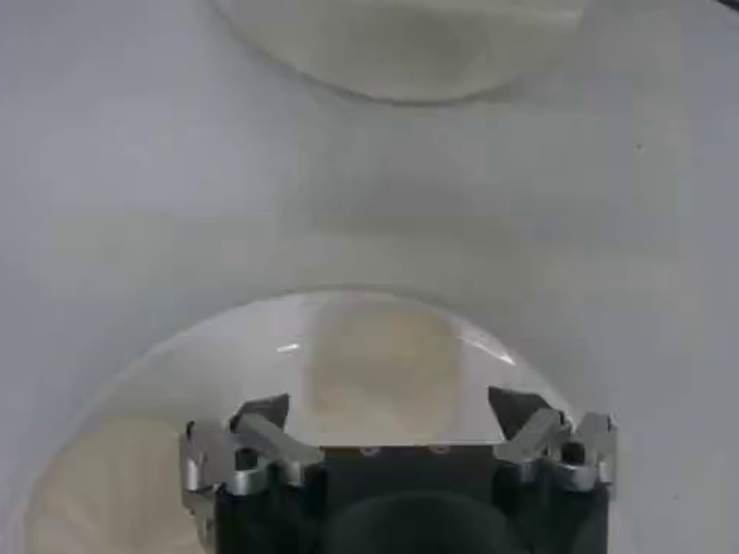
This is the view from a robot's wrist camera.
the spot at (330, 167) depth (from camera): 11.9 in.
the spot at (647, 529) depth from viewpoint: 11.0 in.
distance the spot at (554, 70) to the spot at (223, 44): 8.9 in.
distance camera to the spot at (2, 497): 9.3 in.
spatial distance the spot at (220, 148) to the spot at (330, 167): 2.6 in.
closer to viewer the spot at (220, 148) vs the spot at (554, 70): The spot at (220, 148).
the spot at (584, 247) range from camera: 12.4 in.
